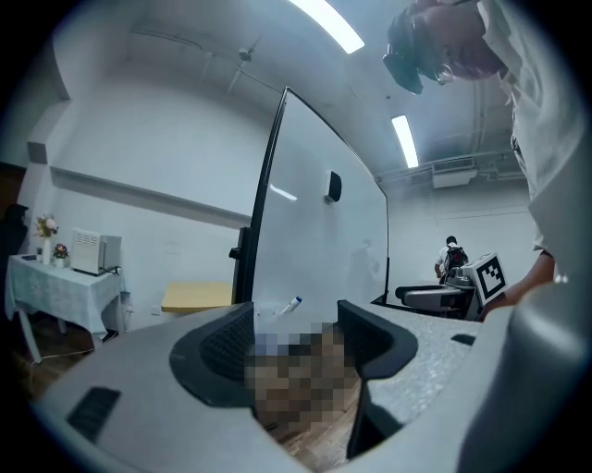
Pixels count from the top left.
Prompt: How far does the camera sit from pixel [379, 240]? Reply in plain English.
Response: From where the picture was taken, pixel [379, 240] is about 926mm away.

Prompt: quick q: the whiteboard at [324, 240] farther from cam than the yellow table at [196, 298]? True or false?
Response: false

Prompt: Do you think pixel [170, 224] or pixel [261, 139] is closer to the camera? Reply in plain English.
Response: The nearer to the camera, of pixel [170, 224] and pixel [261, 139], is pixel [170, 224].

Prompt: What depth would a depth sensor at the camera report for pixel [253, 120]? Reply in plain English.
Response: The depth of pixel [253, 120] is 1554mm.

